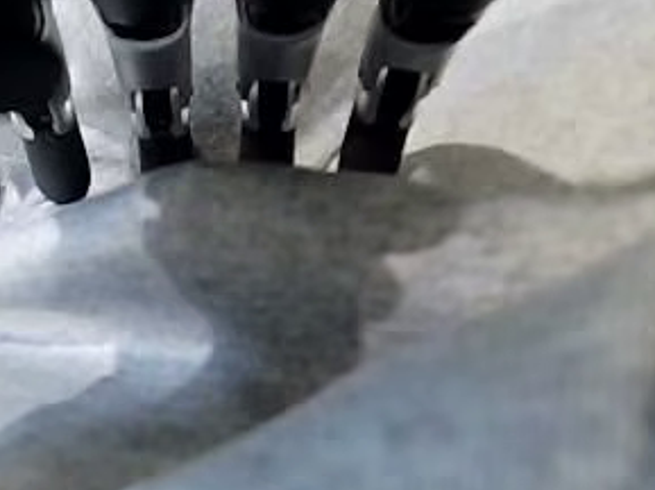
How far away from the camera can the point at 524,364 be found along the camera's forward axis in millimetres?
96

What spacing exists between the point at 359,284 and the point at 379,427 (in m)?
0.035

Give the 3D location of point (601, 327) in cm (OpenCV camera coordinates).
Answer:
(3.2, 1.1, 9.5)

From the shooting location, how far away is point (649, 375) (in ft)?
0.296

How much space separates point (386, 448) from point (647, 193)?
0.071 m

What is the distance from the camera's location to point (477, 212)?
0.427 feet

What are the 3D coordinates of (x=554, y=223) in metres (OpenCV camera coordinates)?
(0.036, -0.003, 0.130)

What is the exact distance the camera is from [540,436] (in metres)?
0.090

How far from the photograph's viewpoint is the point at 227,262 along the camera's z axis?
119 mm

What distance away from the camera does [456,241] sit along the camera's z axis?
12.8 cm

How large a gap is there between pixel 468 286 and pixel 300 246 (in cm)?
2.9

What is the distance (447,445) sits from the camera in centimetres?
9.1

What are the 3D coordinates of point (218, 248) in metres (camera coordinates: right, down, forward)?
(-0.018, 0.000, 0.118)

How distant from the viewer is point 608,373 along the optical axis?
0.091 metres

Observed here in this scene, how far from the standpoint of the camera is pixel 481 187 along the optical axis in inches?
5.22
